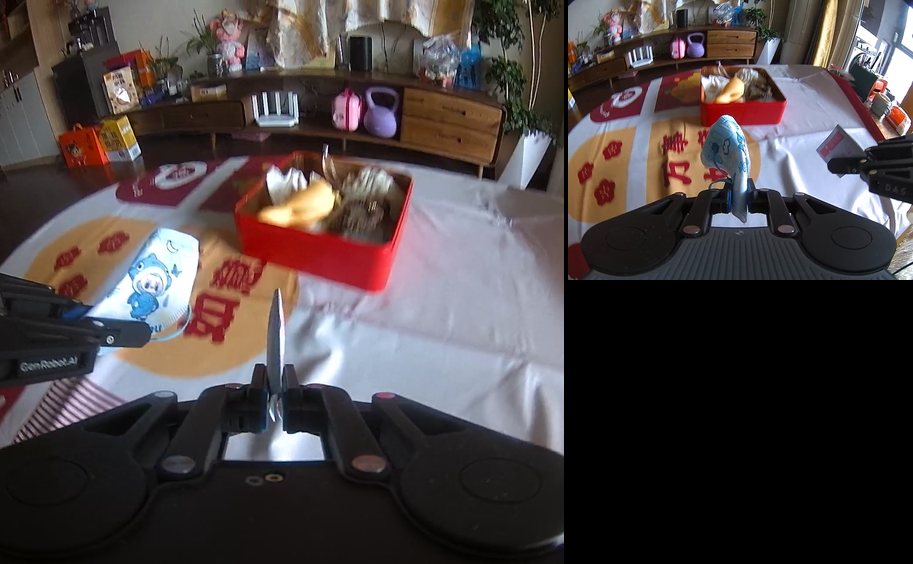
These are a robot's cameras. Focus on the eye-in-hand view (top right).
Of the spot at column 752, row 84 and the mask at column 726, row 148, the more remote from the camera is the spot at column 752, row 84.
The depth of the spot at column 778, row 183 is 263 millimetres.
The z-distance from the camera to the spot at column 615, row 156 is 258 millimetres.
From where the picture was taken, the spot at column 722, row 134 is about 152 millimetres away.
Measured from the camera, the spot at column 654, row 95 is 399 millimetres away.
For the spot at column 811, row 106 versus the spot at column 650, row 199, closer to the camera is the spot at column 650, row 199.
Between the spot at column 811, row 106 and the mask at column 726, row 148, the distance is 386 millimetres.
